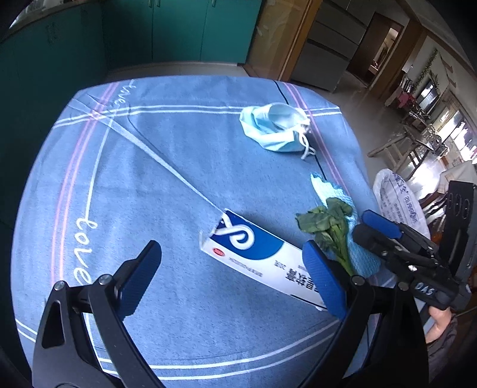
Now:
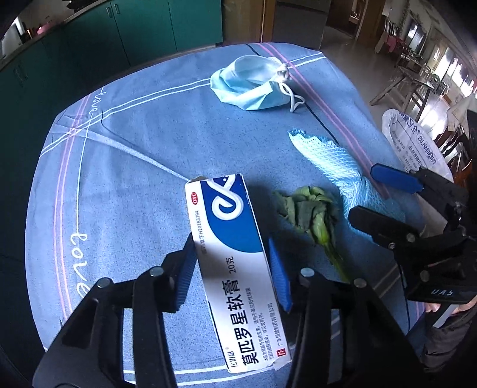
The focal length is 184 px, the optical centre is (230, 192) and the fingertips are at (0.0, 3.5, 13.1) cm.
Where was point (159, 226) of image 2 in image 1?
[174, 234]
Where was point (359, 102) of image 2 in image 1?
[359, 161]
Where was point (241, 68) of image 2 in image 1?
[272, 111]
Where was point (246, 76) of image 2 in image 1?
[273, 119]
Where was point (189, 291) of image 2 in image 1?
[192, 294]
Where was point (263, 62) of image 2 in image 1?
[291, 111]
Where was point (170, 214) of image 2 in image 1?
[185, 225]
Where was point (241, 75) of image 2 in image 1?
[270, 117]
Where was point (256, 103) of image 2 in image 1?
[275, 145]
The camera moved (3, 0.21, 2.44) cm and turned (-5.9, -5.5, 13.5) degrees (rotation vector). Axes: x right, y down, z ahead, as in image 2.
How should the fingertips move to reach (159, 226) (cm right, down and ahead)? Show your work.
In image 1: (174, 234)
Lens distortion: small
Corrected for the turn = (174, 234) rotated by (5.9, 5.5, -13.5) degrees = (202, 223)
Shift in x = 202 - 159 = 43 px
Pixels from centre = 202 - 230 = -28 px
Depth = (focal length · move right - pixels from centre · move ahead) / shift = (184 · 3 - (-28) · 2.44) / 43 = (552 - (-68.32)) / 43 = 620.32 / 43 = 14.4 cm
Right of the camera ≈ -5.9 cm
Down from the camera ≈ 2.9 cm
From the fingertips = (right, down, depth) - fingertips = (-5.9, 2.9, 14.4) - (0.0, 3.5, 13.1) = (-5.9, -0.6, 1.3) cm
Would closing now pinch that exact spot? no
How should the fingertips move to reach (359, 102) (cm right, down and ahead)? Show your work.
In image 1: (359, 161)
Lens distortion: too large to triangulate
Depth by eye ≈ 19.8 cm
Right of the camera ≈ 19.1 cm
Down from the camera ≈ -13.2 cm
From the fingertips = (right, down, depth) - fingertips = (19.1, -13.2, 19.8) - (0.0, 3.5, 13.1) = (19.1, -16.7, 6.7) cm
Would closing now pinch that exact spot? no
